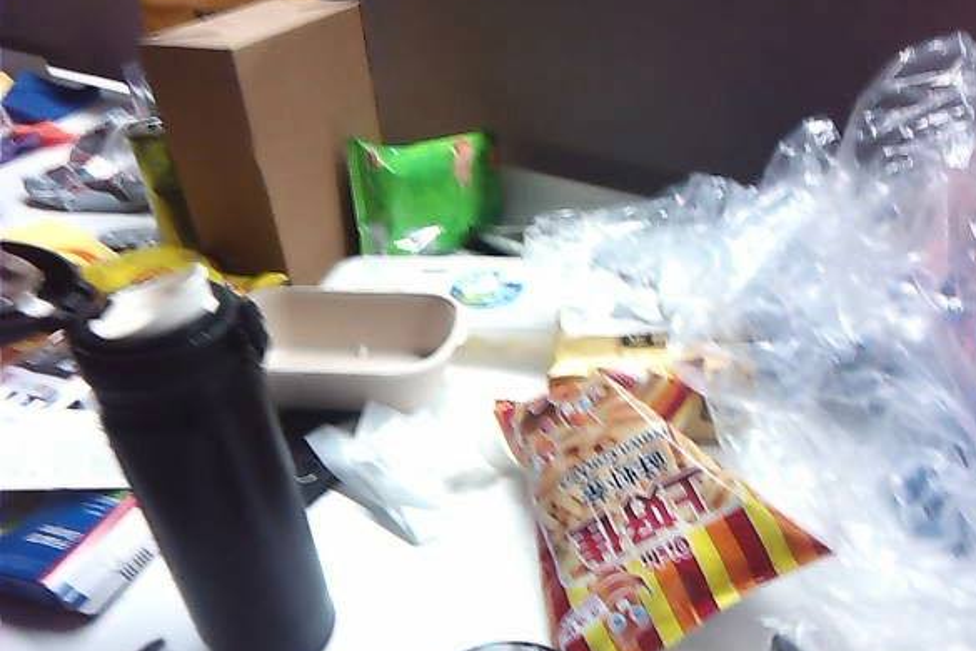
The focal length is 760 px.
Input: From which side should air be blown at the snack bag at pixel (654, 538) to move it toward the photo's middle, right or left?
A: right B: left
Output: A: right
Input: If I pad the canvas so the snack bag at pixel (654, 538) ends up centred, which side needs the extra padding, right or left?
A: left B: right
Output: B: right
